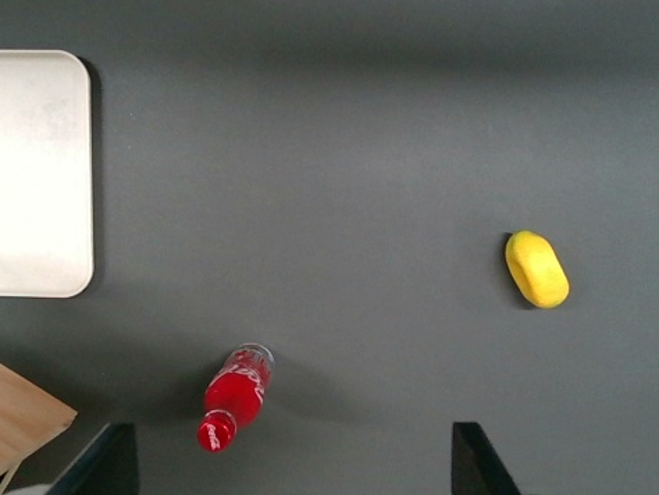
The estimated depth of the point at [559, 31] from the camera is 23 inches.
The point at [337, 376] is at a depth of 24 inches.
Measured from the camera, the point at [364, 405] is 24 inches away.
